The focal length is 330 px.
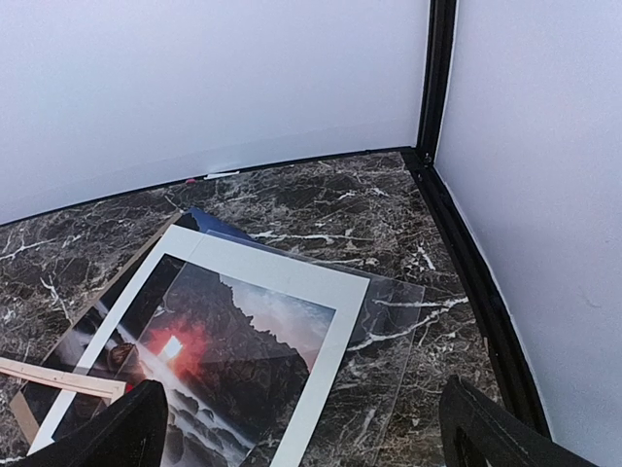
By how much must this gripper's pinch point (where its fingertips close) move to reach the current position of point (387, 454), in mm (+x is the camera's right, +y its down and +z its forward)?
(81, 158, 169)

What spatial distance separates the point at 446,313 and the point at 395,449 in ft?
0.54

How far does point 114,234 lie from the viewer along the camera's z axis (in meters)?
0.49

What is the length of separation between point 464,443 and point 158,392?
0.10 metres

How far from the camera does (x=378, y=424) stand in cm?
28.4

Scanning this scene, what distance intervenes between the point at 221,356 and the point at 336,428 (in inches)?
5.80

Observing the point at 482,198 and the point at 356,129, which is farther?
the point at 356,129

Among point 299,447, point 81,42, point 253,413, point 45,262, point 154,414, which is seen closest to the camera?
point 154,414

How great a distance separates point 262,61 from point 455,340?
44.9 cm

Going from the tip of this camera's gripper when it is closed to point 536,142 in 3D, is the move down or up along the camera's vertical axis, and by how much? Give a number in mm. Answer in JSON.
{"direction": "up", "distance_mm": 151}

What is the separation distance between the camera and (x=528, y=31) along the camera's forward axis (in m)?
0.25

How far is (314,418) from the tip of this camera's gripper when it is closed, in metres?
0.24

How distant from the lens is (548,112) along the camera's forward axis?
0.26 meters

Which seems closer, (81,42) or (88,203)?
(81,42)

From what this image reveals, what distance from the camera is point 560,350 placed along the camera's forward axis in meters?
0.27

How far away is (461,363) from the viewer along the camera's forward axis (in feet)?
1.02

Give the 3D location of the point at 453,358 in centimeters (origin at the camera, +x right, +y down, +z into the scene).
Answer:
(16.3, 13.4, 31.7)

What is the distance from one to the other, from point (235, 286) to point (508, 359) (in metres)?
0.34

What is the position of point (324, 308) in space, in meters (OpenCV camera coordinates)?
(0.025, 0.085, 0.374)

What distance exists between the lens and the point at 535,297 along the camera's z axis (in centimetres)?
32.2

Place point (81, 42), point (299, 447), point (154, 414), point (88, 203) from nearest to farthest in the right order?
point (154, 414)
point (299, 447)
point (81, 42)
point (88, 203)

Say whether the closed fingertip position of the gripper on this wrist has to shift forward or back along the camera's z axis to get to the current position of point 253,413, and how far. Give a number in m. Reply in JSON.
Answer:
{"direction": "forward", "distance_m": 0.208}

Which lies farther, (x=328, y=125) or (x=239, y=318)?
(x=328, y=125)

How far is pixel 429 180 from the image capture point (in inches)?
20.62

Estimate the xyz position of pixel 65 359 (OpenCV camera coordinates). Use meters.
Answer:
(-0.319, 0.168, 0.348)

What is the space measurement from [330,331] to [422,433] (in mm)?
149

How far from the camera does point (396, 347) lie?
0.34 m
